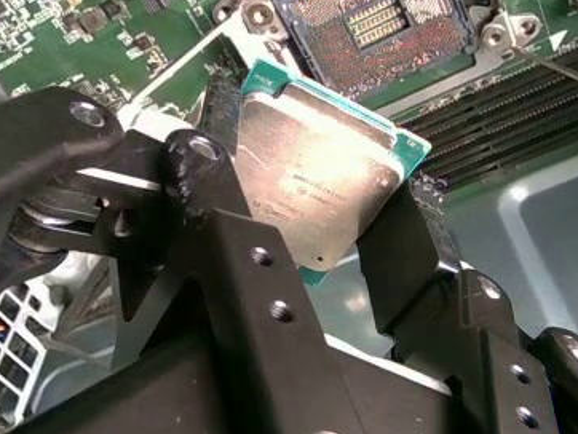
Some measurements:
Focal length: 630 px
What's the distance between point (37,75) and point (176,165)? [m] 0.153
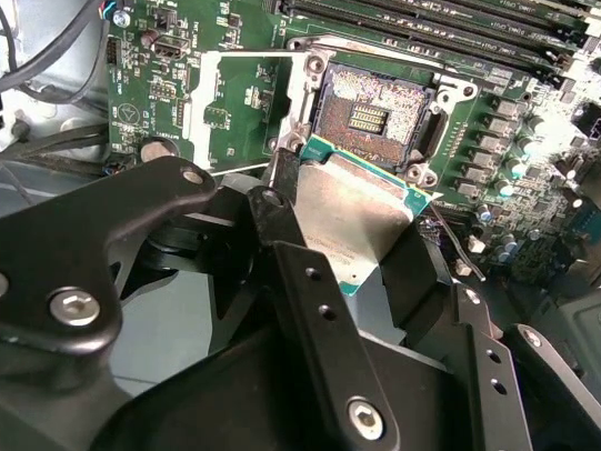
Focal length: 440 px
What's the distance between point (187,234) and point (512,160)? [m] 0.212
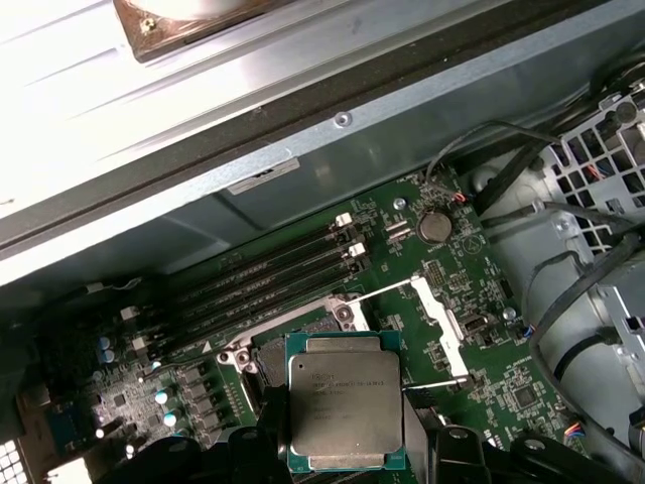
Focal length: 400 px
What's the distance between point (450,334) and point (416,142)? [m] 0.101
